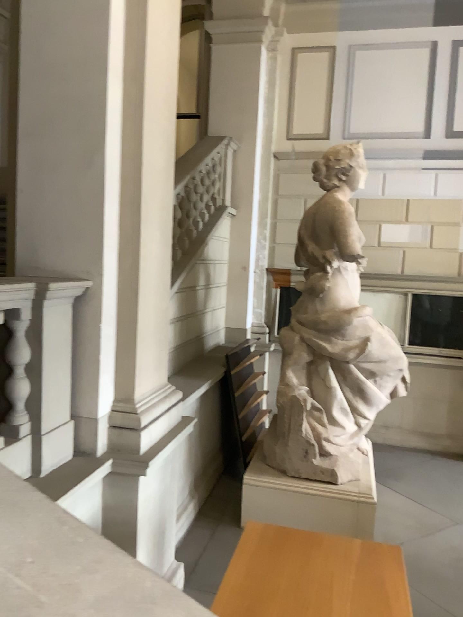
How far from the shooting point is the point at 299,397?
189 inches

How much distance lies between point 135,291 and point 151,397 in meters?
0.76

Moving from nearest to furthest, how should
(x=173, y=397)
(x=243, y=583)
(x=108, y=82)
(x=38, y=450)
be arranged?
(x=243, y=583) → (x=38, y=450) → (x=108, y=82) → (x=173, y=397)

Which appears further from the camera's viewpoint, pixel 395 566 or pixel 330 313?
pixel 330 313

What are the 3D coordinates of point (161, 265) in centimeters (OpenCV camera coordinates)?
(-42, -23, 316)

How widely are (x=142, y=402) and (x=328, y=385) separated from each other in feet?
7.35

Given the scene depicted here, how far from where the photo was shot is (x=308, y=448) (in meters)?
4.73

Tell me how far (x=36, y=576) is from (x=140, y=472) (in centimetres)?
264

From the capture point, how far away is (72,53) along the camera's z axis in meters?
2.86

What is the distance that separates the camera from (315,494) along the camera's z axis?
15.0 feet

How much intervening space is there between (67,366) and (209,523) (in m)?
2.67

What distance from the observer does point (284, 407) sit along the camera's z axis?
488 centimetres

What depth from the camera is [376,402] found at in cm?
489

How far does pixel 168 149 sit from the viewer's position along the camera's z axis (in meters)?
3.15

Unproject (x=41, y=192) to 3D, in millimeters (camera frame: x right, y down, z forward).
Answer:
(-1097, -631, 2975)

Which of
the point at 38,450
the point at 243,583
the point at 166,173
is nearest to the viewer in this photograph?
the point at 243,583

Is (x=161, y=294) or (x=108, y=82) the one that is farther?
(x=161, y=294)

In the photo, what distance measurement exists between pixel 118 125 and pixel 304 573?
2.52 meters

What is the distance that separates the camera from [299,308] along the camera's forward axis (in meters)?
4.95

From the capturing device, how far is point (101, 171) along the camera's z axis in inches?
113

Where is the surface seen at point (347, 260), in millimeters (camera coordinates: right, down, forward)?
(1083, -385, 4770)

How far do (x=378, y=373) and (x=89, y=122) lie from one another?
3.36 metres

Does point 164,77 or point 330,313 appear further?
point 330,313
